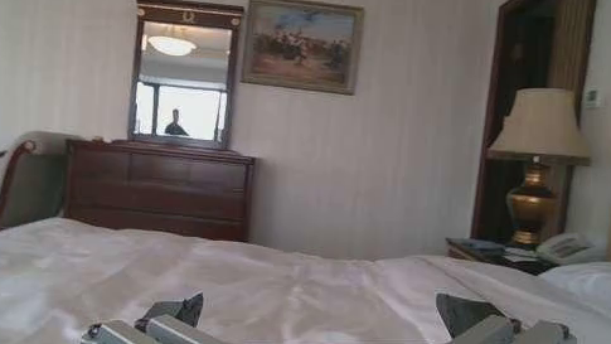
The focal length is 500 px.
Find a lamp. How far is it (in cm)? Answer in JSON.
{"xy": [539, 132], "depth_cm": 211.9}
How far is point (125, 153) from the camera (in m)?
3.029
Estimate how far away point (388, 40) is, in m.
3.486
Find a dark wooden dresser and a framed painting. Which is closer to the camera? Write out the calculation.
Dark wooden dresser: pixel (125, 185), depth ≈ 304.2 cm
Framed painting: pixel (301, 44), depth ≈ 347.5 cm
Comparison: 304.2 < 347.5
Closer: dark wooden dresser
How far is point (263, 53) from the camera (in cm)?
347.6
